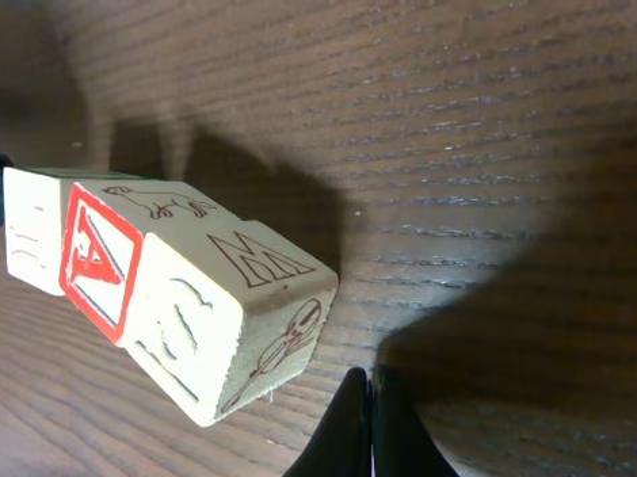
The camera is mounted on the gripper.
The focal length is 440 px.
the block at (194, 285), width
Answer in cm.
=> ~3.9 cm
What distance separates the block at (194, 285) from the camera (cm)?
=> ~8.3 cm
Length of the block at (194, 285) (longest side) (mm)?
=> ~65 mm
